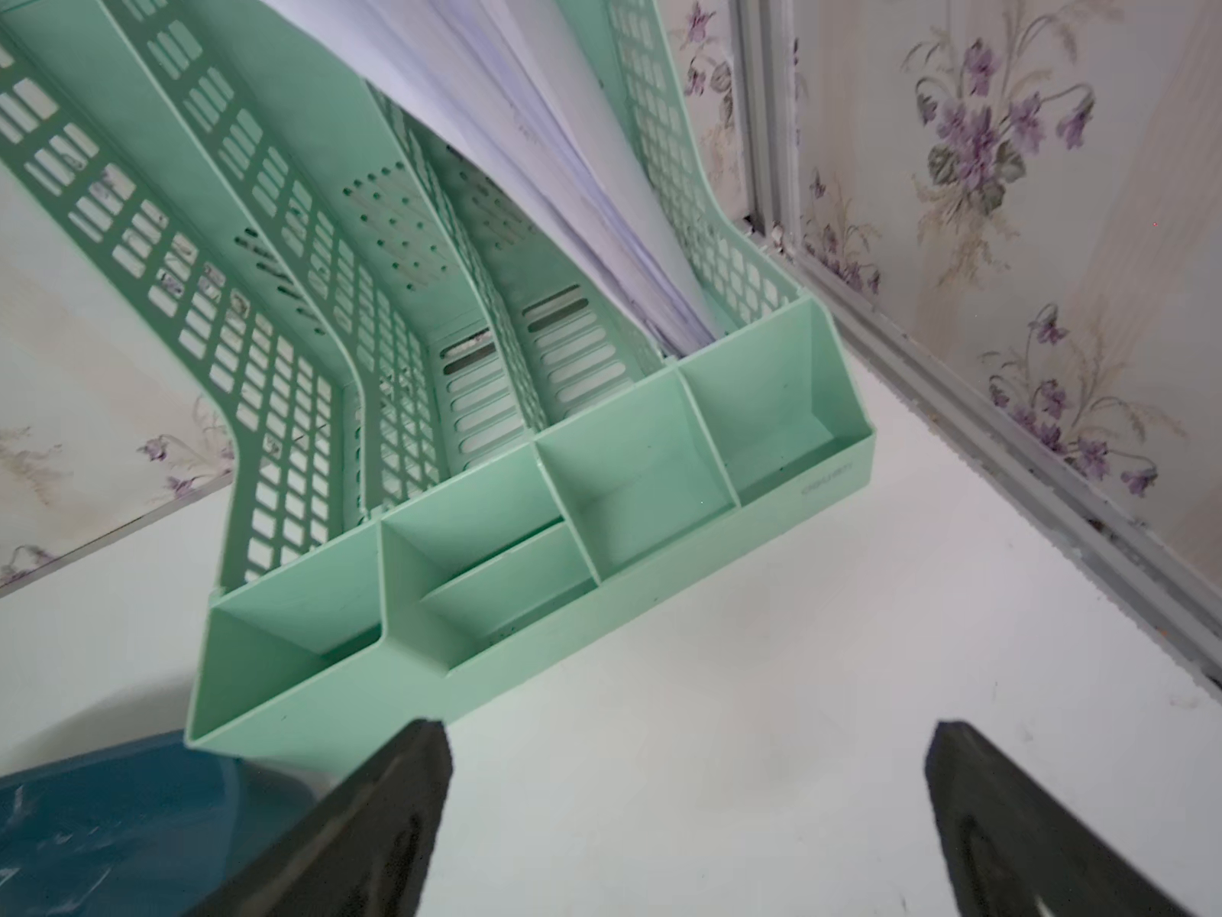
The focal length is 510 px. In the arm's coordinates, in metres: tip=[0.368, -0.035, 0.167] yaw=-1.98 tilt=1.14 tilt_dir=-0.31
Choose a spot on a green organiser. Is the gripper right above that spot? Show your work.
Green organiser: pixel (638, 475)
Where the gripper would land: (756, 830)
Offset right in the image: about -0.053 m
Offset up in the image: about 0.163 m
Image right, in the arm's axes = (cos(yaw), sin(yaw)) = (cos(-1.98), sin(-1.98)) = (-0.398, -0.917)
Image up, in the arm's axes = (-sin(yaw), cos(yaw)) = (0.917, -0.398)
Move = offset right * image right + offset up * image up = -0.053 * (-0.398, -0.917) + 0.163 * (0.917, -0.398) = (0.171, -0.016) m
Goal = tip + move = (0.368, -0.035) + (0.171, -0.016) = (0.539, -0.051) m
Length of the move = sqrt(0.171^2 + (-0.016)^2) = 0.172 m
Lined up (within 0.02 m)? 0.172 >= 0.02, so no
